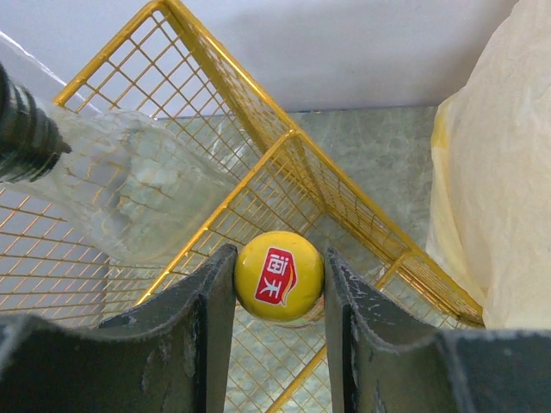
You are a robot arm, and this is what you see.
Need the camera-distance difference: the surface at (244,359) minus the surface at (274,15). Around 7 cm
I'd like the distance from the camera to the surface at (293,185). Around 37 cm
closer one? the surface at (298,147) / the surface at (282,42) The surface at (298,147)
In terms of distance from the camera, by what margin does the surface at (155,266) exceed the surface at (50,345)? Around 14 cm
